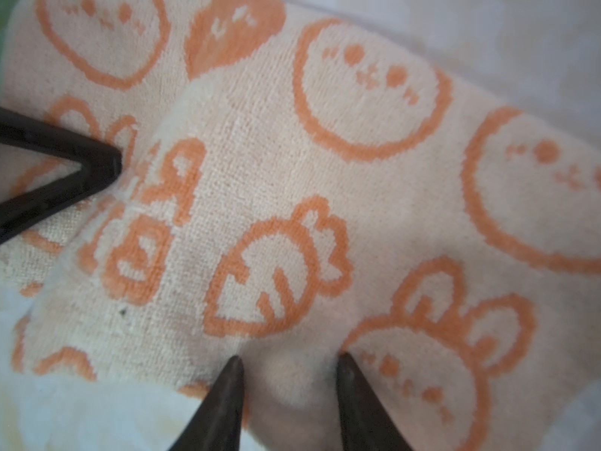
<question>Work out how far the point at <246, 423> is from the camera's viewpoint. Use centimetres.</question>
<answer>The depth is 9.6 centimetres.</answer>
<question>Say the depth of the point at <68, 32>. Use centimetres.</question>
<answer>Somewhere near 10.6 centimetres.</answer>
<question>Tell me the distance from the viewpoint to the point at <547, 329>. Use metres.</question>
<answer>0.087 metres or so.</answer>
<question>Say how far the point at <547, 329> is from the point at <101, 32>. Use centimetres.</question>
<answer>About 20.2 centimetres, straight-line.</answer>
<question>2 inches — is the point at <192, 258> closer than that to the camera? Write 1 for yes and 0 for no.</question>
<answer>0</answer>
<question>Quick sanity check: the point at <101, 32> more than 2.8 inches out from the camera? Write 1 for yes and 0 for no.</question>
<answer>1</answer>
